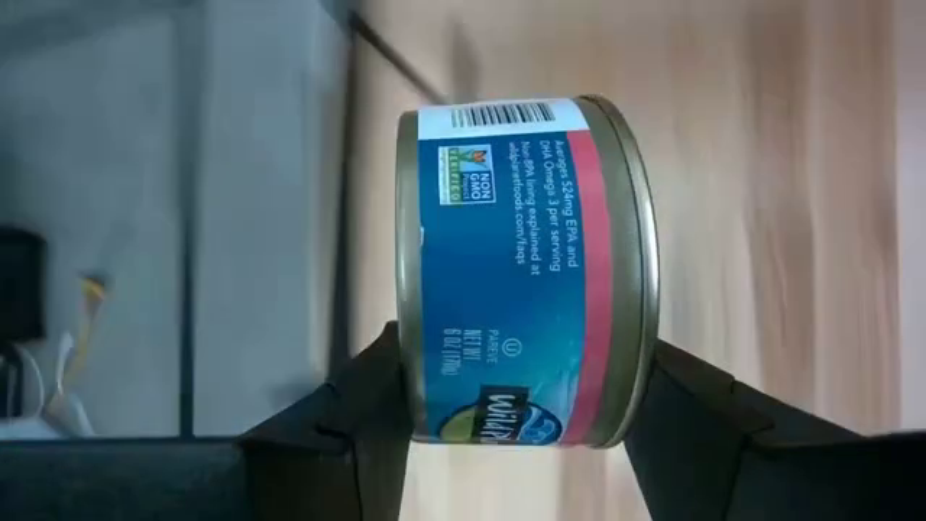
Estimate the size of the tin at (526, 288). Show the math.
Real span ≈ 7.0 cm
Edge pixels: (526, 100), (526, 445)
Span in the image = 445 - 100 = 345 px
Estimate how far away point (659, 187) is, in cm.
35.4
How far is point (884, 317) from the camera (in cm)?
29.2
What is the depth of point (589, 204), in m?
0.08
